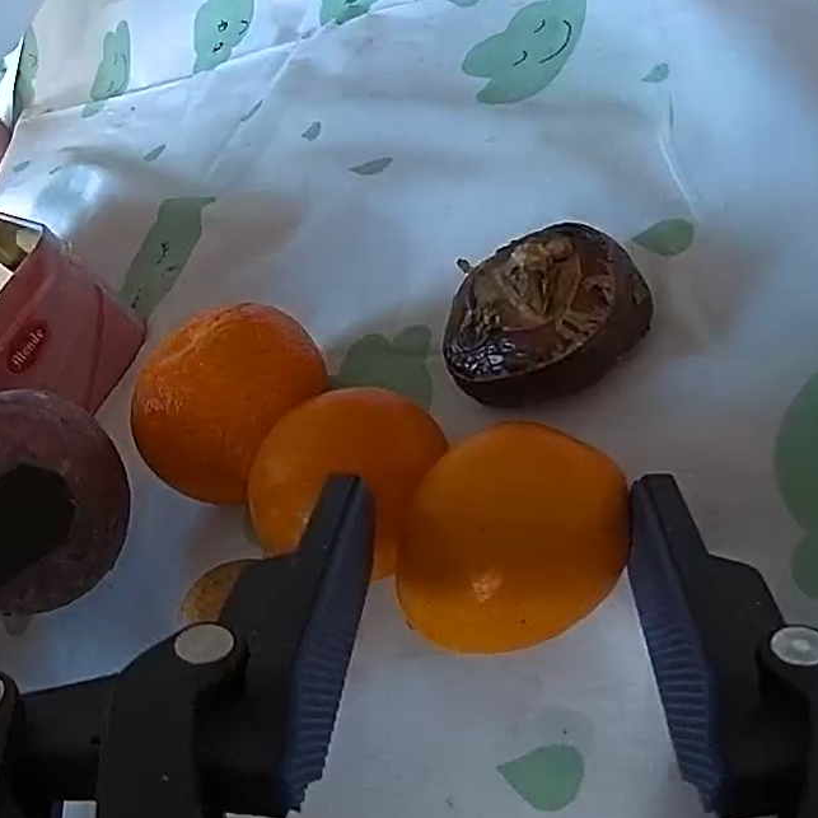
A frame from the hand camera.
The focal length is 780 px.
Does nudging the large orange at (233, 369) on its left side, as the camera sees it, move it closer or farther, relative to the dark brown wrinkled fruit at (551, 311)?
closer
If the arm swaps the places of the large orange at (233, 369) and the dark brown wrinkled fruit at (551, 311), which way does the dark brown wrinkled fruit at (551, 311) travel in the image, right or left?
left
